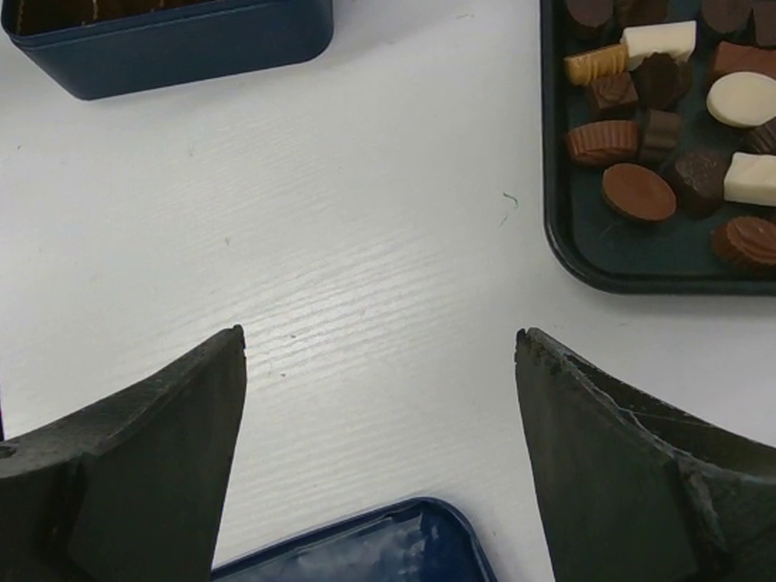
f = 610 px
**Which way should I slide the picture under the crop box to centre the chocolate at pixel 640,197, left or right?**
Left

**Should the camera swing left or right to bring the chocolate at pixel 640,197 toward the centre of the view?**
Right

